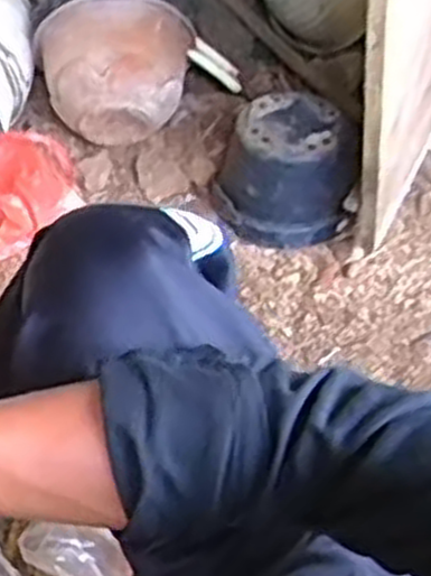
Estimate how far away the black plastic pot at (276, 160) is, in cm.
110.6
